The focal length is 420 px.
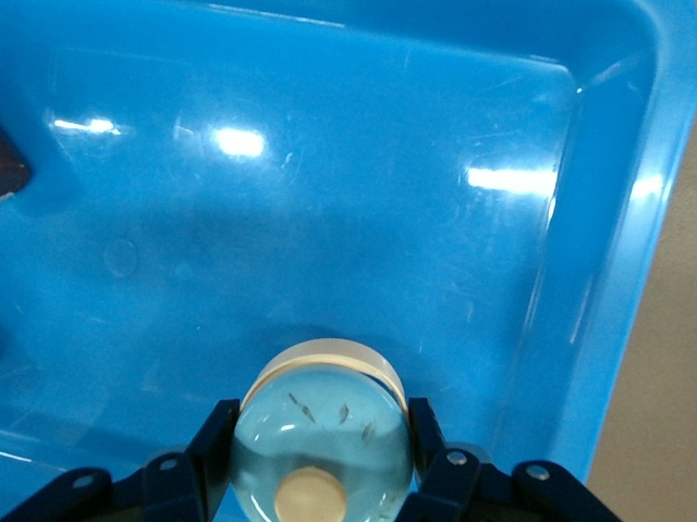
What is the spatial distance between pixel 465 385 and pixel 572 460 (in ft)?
0.146

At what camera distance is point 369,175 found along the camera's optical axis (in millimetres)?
167

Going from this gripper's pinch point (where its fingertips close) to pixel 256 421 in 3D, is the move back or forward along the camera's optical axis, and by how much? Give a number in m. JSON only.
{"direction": "back", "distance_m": 0.042}

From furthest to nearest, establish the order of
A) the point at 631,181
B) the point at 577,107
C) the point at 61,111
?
the point at 61,111 > the point at 577,107 > the point at 631,181

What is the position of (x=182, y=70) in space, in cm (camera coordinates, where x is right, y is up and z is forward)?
(-6.9, 7.9, 17.1)

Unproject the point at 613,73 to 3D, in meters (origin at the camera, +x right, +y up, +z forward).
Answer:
(0.088, 0.064, 0.140)

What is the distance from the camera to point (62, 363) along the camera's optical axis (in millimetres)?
195

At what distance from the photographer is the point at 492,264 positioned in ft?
0.540

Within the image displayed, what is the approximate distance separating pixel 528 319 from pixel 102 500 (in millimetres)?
148

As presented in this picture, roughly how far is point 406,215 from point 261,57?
0.086 meters

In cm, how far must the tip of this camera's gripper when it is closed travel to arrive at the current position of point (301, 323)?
3.8

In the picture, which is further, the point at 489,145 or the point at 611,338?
the point at 489,145

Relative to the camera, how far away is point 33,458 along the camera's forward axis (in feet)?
0.657

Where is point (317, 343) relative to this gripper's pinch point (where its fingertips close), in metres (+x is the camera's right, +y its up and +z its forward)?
(-0.001, 0.031, -0.014)

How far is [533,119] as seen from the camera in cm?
15.7

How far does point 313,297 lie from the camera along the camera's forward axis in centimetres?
17.6

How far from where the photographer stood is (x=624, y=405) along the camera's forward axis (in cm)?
16.9

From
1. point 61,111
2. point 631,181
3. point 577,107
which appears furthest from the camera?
point 61,111

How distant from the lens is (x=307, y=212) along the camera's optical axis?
0.565ft

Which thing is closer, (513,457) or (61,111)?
(513,457)

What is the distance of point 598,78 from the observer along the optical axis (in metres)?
0.146

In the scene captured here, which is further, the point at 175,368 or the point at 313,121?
the point at 175,368

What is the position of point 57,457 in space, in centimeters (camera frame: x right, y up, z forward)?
(-14.1, -9.3, 20.0)

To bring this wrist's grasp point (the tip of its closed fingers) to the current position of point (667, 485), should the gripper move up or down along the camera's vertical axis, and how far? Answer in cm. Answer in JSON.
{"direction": "down", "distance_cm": 3.2}

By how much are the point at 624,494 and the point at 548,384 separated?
7.3 centimetres

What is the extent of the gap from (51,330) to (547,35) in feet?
0.783

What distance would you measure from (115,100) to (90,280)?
0.259ft
